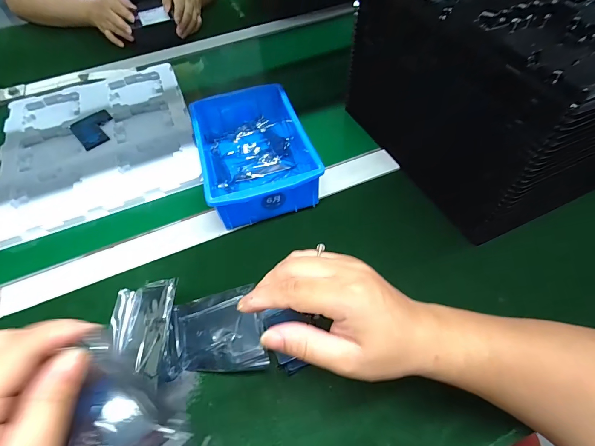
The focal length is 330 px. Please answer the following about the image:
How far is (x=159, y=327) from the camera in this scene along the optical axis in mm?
303

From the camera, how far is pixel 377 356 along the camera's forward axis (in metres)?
0.193

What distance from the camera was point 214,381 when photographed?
0.299 m

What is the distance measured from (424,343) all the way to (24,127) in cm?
67.3

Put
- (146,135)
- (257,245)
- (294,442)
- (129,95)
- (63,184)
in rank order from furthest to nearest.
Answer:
1. (129,95)
2. (146,135)
3. (63,184)
4. (257,245)
5. (294,442)

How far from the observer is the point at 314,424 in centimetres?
27.7

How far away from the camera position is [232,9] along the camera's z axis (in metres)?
0.735

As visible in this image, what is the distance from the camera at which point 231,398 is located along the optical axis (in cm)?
29.1

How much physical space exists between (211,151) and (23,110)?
365mm

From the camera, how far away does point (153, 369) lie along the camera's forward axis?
292mm

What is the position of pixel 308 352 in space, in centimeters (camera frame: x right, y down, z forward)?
(0.7, 7.8, 19.5)

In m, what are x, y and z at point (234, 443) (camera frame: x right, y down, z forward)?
(-0.053, 0.183, 0.270)

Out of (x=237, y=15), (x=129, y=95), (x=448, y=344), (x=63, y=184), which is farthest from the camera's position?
(x=237, y=15)

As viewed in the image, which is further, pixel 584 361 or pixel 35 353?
pixel 584 361

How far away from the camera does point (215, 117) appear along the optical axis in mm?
479

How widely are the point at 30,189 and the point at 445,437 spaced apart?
57.6 cm

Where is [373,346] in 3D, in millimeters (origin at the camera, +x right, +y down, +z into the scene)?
(44, 73, 191)

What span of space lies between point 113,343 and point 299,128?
1.024 ft

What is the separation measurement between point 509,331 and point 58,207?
521mm

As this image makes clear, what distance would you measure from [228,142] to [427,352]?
390mm

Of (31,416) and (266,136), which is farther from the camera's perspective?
(266,136)

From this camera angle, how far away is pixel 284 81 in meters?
0.625

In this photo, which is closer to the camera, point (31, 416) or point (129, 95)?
point (31, 416)
